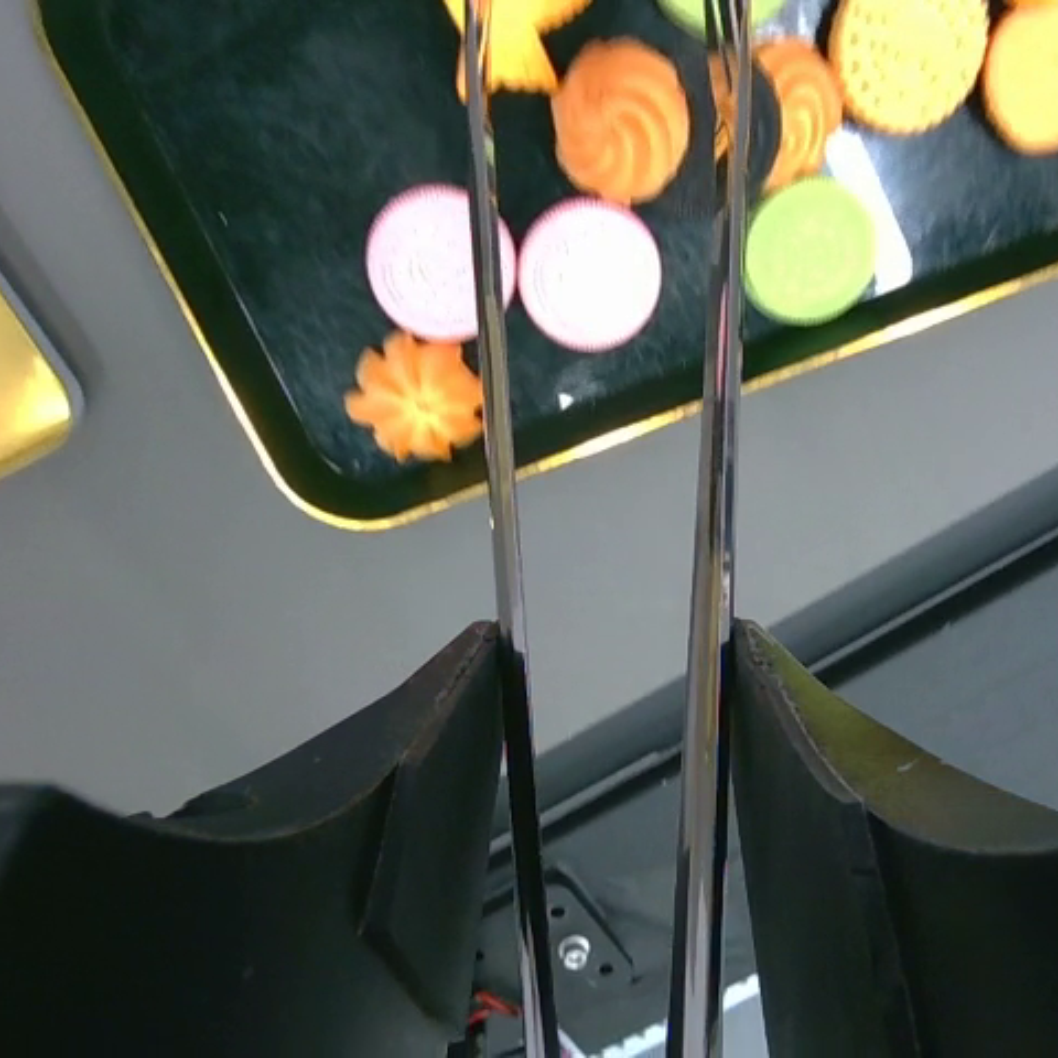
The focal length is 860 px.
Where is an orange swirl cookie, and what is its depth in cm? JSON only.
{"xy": [624, 115], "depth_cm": 23.9}
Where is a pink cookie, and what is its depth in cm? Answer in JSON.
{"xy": [587, 276], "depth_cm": 26.7}
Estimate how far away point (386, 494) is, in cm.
28.5
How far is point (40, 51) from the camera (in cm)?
23.9
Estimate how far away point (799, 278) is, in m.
0.274
